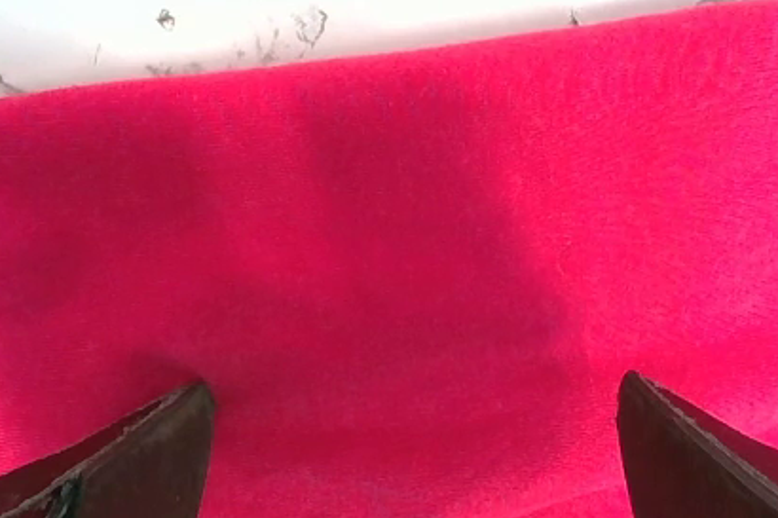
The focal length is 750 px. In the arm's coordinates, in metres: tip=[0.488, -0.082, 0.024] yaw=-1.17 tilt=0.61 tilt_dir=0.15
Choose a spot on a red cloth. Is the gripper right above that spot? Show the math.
Red cloth: pixel (414, 259)
Going straight down, the gripper lands at: (406, 387)
Offset right in the image ≈ 0.002 m
Offset up in the image ≈ 0.027 m
Image right, in the arm's axes = (cos(yaw), sin(yaw)) = (cos(-1.17), sin(-1.17)) = (0.390, -0.921)
Image up, in the arm's axes = (-sin(yaw), cos(yaw)) = (0.921, 0.390)
Move = offset right × image right + offset up × image up = 0.002 × (0.390, -0.921) + 0.027 × (0.921, 0.390) = (0.026, 0.009) m
Goal = tip + move = (0.488, -0.082) + (0.026, 0.009) = (0.514, -0.073) m
Distance to move = √(0.026² + 0.009²) = 0.028 m
Lined up (within 0.02 m)? 0.028 ≥ 0.02, so no
